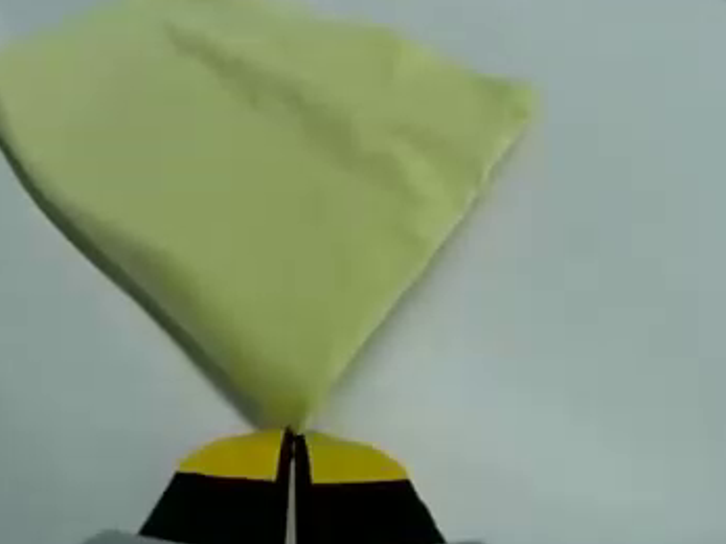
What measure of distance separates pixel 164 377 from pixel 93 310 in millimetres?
43

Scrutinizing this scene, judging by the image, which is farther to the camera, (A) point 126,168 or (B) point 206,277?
(A) point 126,168

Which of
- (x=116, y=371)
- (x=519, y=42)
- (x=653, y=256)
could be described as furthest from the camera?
(x=519, y=42)

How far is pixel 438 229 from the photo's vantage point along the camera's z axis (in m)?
0.17

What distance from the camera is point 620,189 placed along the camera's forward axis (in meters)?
0.20

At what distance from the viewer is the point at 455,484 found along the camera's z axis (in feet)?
0.41

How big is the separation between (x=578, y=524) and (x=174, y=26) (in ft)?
1.20

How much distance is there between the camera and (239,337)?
5.53 inches

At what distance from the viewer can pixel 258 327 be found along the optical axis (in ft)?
0.46

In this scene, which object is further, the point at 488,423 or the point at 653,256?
the point at 653,256

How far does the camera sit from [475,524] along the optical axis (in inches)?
4.67

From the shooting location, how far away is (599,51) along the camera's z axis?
288mm

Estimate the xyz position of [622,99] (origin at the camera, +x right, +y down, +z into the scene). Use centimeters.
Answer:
(18.4, -11.0, 25.0)

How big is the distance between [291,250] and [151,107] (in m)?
0.13

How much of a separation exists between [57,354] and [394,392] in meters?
0.12

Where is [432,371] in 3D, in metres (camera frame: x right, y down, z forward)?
(0.024, 0.033, 0.146)

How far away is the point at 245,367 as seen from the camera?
13.7 cm

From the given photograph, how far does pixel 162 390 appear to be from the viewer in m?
0.13

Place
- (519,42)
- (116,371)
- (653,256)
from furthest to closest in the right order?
(519,42), (653,256), (116,371)

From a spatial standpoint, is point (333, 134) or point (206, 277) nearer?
point (206, 277)

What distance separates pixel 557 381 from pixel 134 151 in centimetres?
21.3

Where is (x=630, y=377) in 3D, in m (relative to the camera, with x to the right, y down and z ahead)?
(0.105, 0.043, 0.146)

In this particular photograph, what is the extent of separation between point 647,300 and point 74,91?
34.1 cm
